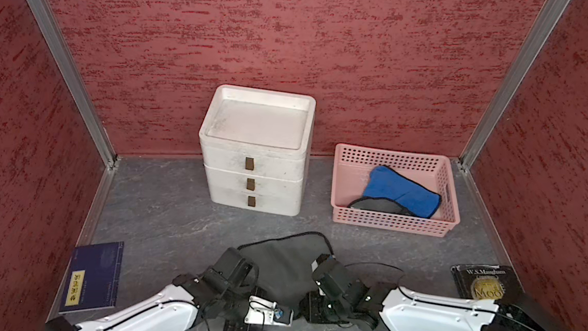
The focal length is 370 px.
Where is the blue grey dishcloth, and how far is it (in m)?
(387, 190), 1.141 m
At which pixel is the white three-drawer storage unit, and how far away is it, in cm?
(256, 142), 92.7 cm
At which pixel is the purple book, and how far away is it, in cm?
(94, 283), 93.8 cm
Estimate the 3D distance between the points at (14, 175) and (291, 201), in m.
0.663
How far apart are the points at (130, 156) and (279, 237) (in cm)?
59.6
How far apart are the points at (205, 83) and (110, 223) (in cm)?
48.2
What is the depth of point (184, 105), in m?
1.111
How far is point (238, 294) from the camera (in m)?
0.734
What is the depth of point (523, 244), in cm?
100.1
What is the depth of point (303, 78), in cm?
103.7
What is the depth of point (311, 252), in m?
1.014
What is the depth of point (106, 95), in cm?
109.0
